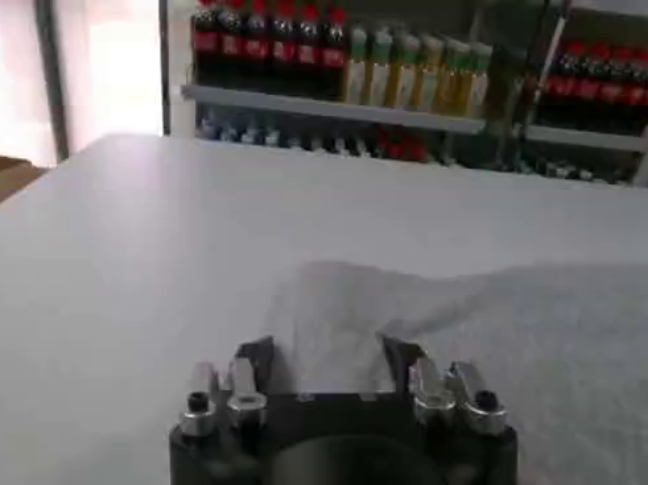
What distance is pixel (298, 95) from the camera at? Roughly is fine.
Roughly 4 ft
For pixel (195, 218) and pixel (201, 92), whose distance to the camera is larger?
Pixel (201, 92)
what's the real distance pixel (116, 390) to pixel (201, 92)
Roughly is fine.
Roughly 4 ft
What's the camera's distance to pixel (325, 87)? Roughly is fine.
Roughly 4 ft
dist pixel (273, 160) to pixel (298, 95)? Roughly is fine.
Roughly 3 ft
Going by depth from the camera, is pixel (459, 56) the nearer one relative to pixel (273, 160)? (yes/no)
No
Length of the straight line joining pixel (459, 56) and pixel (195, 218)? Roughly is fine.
Roughly 4 ft
